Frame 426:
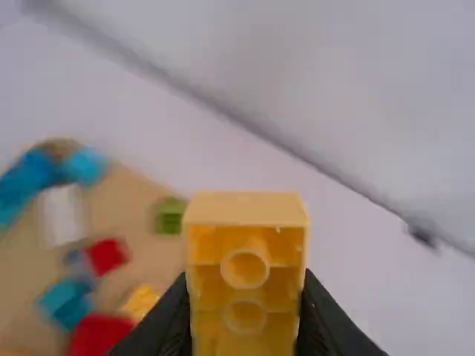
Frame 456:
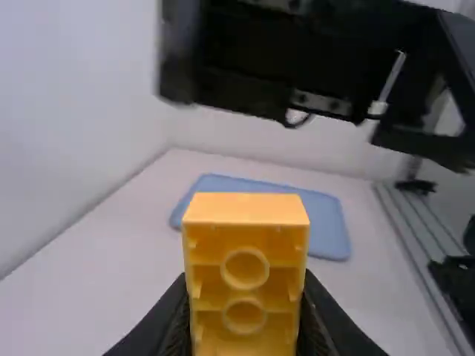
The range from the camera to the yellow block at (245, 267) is 7.5 cm.
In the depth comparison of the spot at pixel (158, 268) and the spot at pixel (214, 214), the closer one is the spot at pixel (214, 214).
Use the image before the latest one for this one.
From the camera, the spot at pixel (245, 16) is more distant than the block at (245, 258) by 28.5 cm.
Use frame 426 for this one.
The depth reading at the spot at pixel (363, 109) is 41.4 cm.
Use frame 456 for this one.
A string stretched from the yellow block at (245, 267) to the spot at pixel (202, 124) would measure 94.0 cm.
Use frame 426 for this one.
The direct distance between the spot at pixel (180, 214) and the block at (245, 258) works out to 29.0 cm.
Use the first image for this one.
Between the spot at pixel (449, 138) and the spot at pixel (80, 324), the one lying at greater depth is the spot at pixel (449, 138).
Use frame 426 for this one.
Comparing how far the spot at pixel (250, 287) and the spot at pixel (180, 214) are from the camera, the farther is the spot at pixel (180, 214).
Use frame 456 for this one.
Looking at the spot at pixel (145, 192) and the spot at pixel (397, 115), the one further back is the spot at pixel (145, 192).
